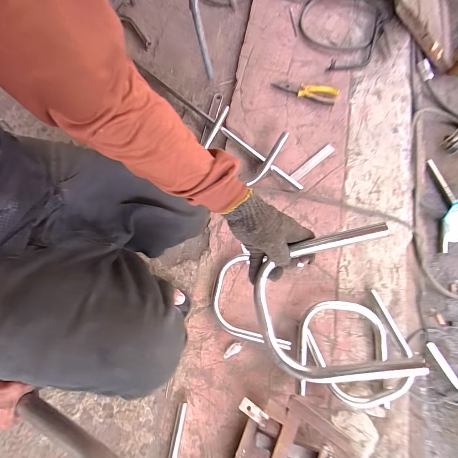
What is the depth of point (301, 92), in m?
0.837
